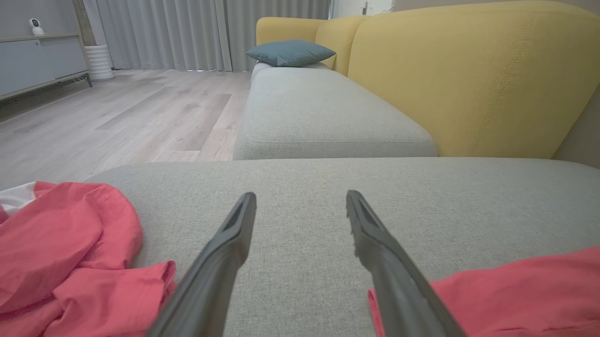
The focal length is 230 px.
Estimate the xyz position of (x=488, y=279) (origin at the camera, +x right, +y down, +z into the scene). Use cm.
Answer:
(15.3, 8.2, 17.9)

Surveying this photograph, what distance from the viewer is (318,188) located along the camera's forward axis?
32.6 cm

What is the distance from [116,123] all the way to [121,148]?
451 millimetres

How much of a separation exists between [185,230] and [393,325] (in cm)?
24.3

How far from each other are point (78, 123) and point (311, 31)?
2.246 m

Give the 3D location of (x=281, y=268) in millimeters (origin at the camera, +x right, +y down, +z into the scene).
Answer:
(-17, 84, 213)

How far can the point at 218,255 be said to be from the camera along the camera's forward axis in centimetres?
7.1

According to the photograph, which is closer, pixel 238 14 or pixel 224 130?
pixel 224 130

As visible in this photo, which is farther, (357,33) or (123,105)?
(123,105)

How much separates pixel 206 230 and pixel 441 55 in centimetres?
79.1

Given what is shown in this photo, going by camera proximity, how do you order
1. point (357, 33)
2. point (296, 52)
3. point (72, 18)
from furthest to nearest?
point (72, 18) → point (296, 52) → point (357, 33)

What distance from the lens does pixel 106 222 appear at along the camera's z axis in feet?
0.769

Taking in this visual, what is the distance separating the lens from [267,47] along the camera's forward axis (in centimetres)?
160.0

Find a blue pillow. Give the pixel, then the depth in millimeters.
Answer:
(290, 51), 1522 millimeters

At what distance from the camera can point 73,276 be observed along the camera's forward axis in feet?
0.551

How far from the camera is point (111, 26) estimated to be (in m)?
2.898

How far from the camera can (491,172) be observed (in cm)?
39.3

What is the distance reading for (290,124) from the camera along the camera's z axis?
23.84 inches
